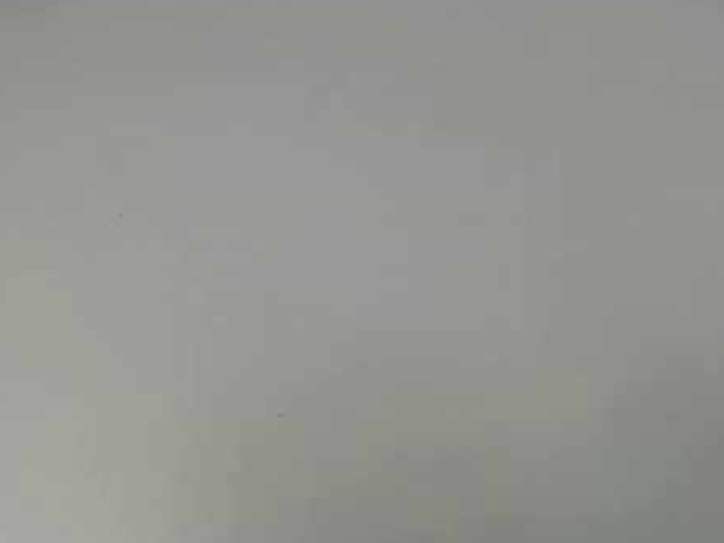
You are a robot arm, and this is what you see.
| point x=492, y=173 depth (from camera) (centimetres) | 32 |
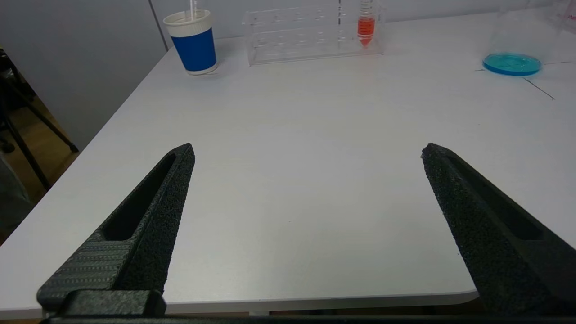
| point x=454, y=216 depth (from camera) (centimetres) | 10 |
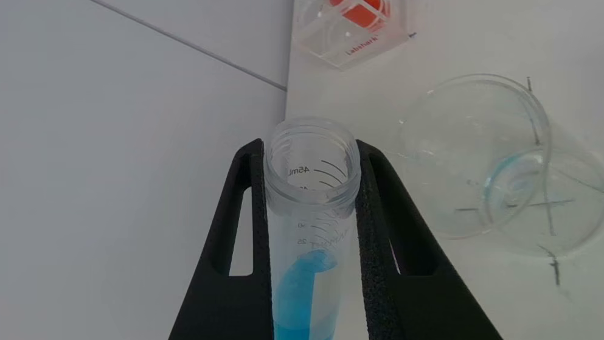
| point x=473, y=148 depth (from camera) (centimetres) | 27 |
